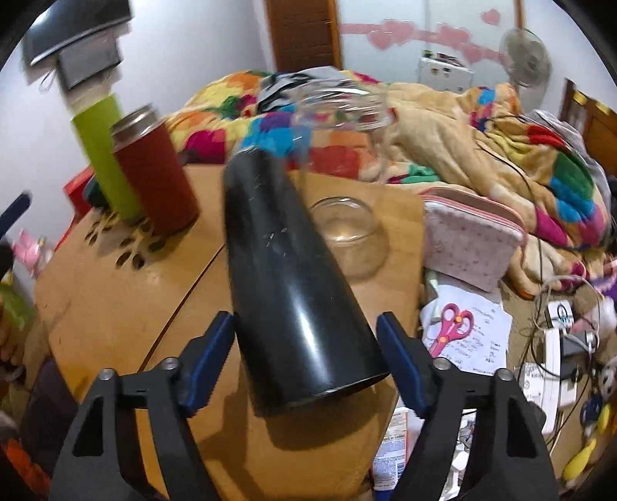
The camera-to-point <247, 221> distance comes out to 13.0 cm.
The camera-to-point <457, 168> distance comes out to 37.7 cm.
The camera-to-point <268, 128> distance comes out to 45.5 cm.
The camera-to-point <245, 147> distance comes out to 46.1 cm.
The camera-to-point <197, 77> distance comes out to 139.3 cm.
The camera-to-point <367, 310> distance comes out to 15.3 cm.
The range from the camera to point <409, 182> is 39.7 cm.
